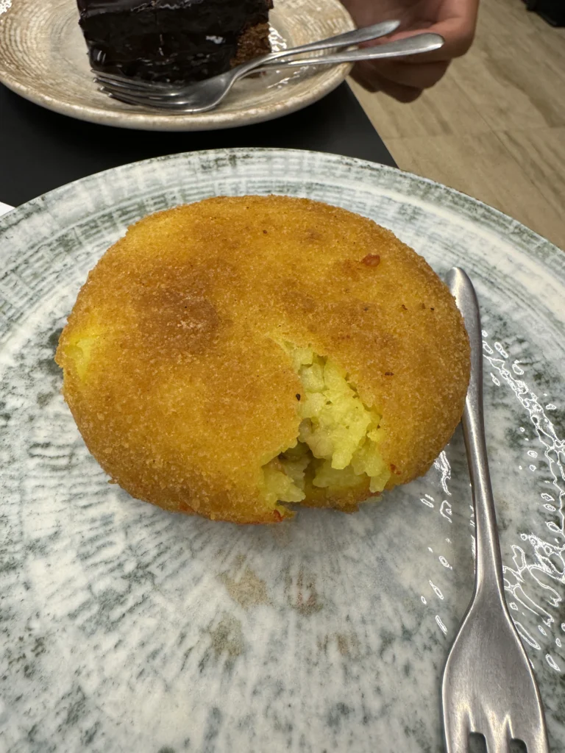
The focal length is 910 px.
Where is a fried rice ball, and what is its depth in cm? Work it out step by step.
Pixel: (263, 358)
Endpoints: (56, 358), (468, 362)
Size in pixels = √((468 − 56)² + (362 − 358)²) = 412 px
Actual size ≈ 10.9 cm
Depth = focal length × actual size ÷ size in pixels = 910 × 10.9 ÷ 412 = 24.1 cm
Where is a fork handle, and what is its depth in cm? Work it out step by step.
Pixel: (479, 444)
Endpoints: (461, 270), (503, 604)
Size in pixels = √((503 − 461)² + (604 − 270)²) = 337 px
Actual size ≈ 9.3 cm
Depth = focal length × actual size ÷ size in pixels = 910 × 9.3 ÷ 337 = 25.1 cm
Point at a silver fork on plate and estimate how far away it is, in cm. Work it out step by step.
Pixel: (224, 81)
Endpoints: (107, 93), (438, 36)
Size in pixels = √((438 − 107)² + (93 − 36)²) = 336 px
Actual size ≈ 13.4 cm
Depth = focal length × actual size ÷ size in pixels = 910 × 13.4 ÷ 336 = 36.3 cm
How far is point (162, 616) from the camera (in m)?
0.228
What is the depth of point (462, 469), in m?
0.256
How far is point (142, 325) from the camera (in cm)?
24.2
